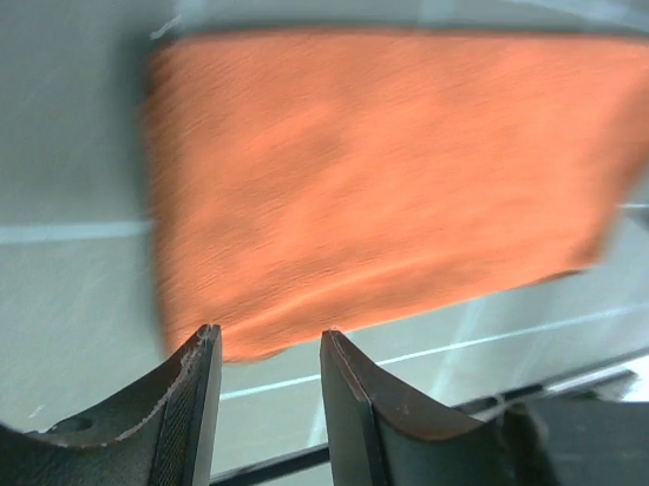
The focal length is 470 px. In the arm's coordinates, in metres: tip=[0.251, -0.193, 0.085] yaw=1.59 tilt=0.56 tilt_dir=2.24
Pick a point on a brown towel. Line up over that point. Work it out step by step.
Brown towel: pixel (352, 179)
Going straight down, the gripper lands at: (203, 250)
Gap right in the image ≈ 0.070 m
Gap up in the image ≈ 0.023 m
Image right, in the arm's axes = (cos(yaw), sin(yaw)) = (cos(1.59), sin(1.59)) = (-0.019, 1.000)
Image up, in the arm's axes = (-sin(yaw), cos(yaw)) = (-1.000, -0.019)
Move = gap right × image right + gap up × image up = 0.070 × (-0.019, 1.000) + 0.023 × (-1.000, -0.019) = (-0.024, 0.070) m
New position = tip + move = (0.251, -0.193) + (-0.024, 0.070) = (0.227, -0.123) m
Distance to move = √((-0.024)² + 0.070²) = 0.074 m
Lined up already (within 0.02 m)? 0.074 ≥ 0.02, so no
